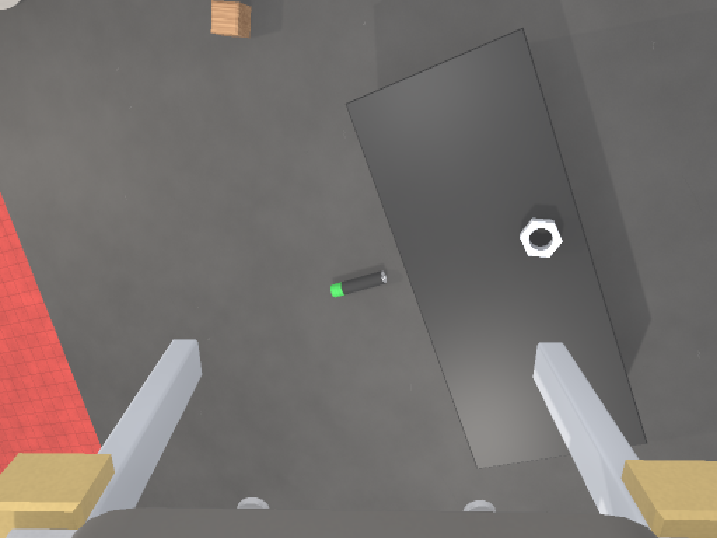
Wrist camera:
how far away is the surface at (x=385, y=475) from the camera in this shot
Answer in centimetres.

47.4 cm

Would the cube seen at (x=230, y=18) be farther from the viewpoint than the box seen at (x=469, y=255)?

yes

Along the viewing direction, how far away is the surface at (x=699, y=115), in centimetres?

33.7 cm

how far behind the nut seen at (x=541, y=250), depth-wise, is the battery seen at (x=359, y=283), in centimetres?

12.1 cm

